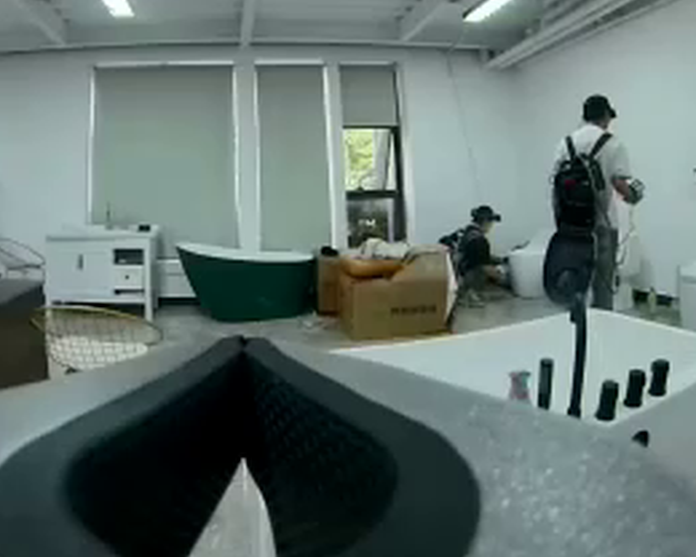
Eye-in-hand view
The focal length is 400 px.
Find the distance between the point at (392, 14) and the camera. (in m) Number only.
3.456
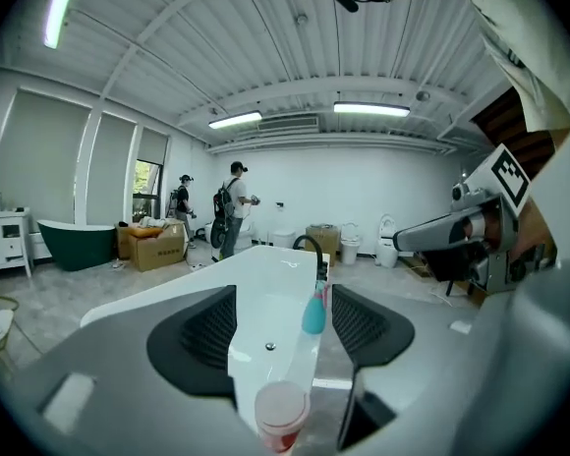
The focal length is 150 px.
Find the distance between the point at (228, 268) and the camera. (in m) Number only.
0.993
